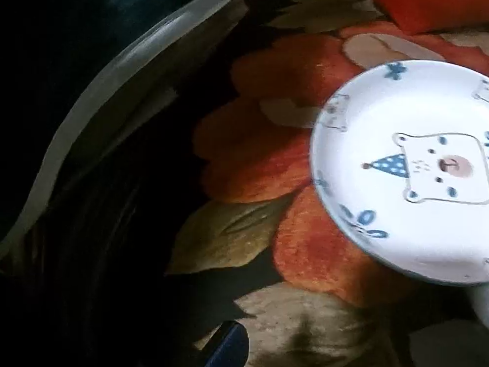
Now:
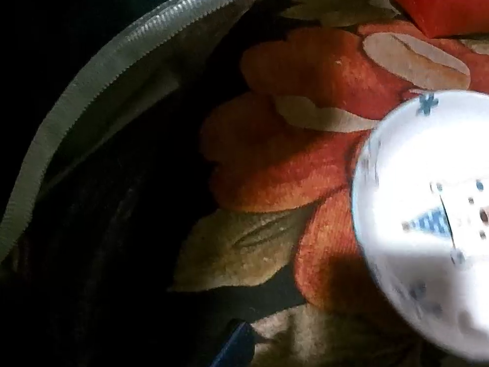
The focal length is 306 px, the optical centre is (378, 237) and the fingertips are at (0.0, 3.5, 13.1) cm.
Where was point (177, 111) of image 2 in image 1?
[175, 118]
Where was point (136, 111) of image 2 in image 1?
[140, 120]
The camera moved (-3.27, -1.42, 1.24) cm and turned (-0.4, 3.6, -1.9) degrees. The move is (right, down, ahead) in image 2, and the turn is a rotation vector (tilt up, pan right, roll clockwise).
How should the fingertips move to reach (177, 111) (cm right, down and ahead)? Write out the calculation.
Same point in image 1: (175, 118)
Lens distortion: too large to triangulate
Depth by eye ≈ 19.9 cm
Right of the camera ≈ -16.8 cm
Down from the camera ≈ -10.5 cm
From the fingertips = (right, down, depth) - fingertips = (-16.8, -10.5, 19.9) - (0.0, 3.5, 13.1) = (-16.8, -14.0, 6.8) cm
Between the fingers? no
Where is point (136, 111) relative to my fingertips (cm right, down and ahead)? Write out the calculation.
Same point in image 1: (140, 120)
Lens distortion: too large to triangulate
Depth by eye ≈ 18.8 cm
Right of the camera ≈ -21.2 cm
Down from the camera ≈ -11.1 cm
From the fingertips = (right, down, depth) - fingertips = (-21.2, -11.1, 18.8) - (0.0, 3.5, 13.1) = (-21.2, -14.6, 5.7) cm
Between the fingers? no
